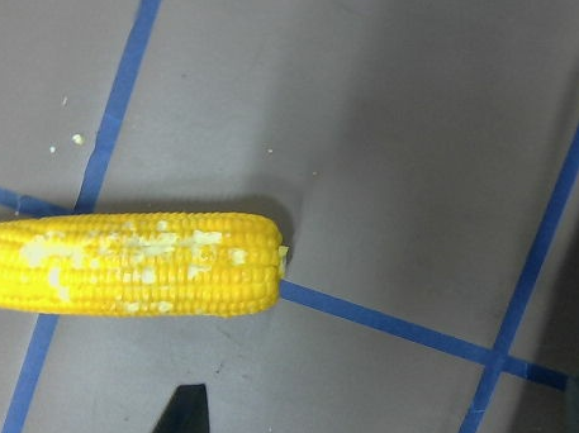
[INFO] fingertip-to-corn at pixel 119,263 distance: 15.7 cm.
